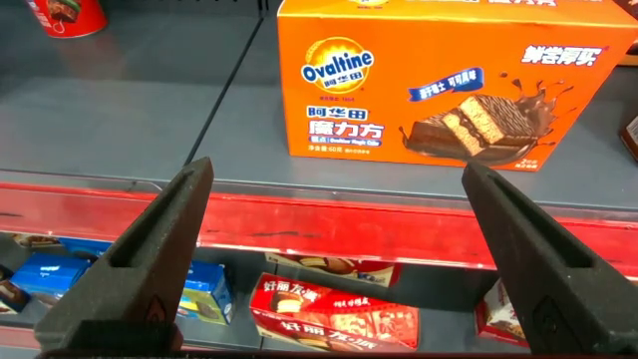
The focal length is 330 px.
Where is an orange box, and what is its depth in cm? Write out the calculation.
Position in the image: (438, 81)
Edge pixels: (281, 85), (600, 85)
Size in pixels = 600 - 281 = 319 px
Physical size ≈ 17.5 cm
Depth = focal length · physical size / size in pixels = 330 · 17.5 / 319 = 18.1 cm
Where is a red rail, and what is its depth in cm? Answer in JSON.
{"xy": [348, 215], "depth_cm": 21.3}
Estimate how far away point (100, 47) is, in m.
0.36
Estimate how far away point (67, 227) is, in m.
0.24
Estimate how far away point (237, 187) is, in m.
0.22
